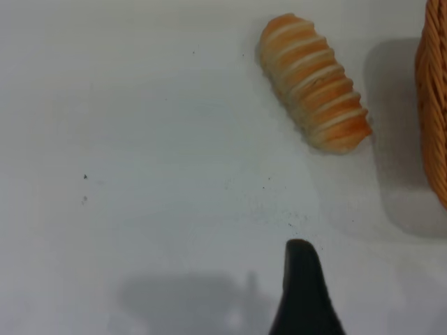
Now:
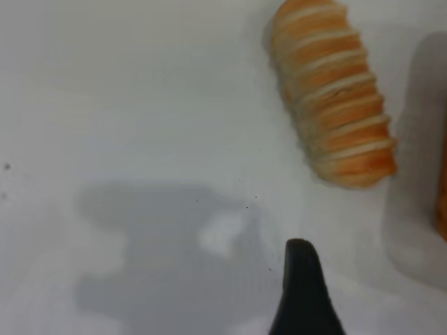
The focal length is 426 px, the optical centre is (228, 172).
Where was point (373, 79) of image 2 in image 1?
[340, 69]
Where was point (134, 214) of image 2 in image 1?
[179, 197]
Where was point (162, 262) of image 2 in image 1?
[205, 229]
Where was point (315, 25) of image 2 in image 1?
[290, 38]
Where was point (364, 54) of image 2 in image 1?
[330, 52]
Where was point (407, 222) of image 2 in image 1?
[392, 174]
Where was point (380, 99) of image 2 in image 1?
[348, 82]
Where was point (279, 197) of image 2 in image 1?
[287, 169]
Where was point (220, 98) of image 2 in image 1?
[230, 104]
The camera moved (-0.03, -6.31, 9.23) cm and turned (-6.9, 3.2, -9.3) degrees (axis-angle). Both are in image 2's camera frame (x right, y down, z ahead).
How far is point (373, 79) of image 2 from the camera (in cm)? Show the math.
Match in image 1: (340, 69)
Lens distortion: small
Without the rotation = (340, 69) rotated by (6.9, -3.2, 9.3) degrees = (338, 33)
Shift in y = 33 - 79 = -46 px
Pixels from centre = 33 - 172 = -139 px
Depth = (focal length * move down - pixels from centre * move ahead) / shift = (426 * (-6.31) - (-139) * 9.23) / (-46) = (-2688.06 - (-1282.97)) / (-46) = -1405.09 / (-46) = 30.5 cm
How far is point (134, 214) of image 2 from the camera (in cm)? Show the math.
Match in image 1: (179, 197)
Lens distortion: small
Without the rotation = (179, 197) rotated by (6.9, -3.2, 9.3) degrees = (155, 136)
Shift in y = 136 - 214 = -78 px
Pixels from centre = 136 - 172 = -36 px
Depth = (focal length * move down - pixels from centre * move ahead) / shift = (426 * (-6.31) - (-36) * 9.23) / (-78) = (-2688.06 - (-332.28)) / (-78) = -2355.78 / (-78) = 30.2 cm
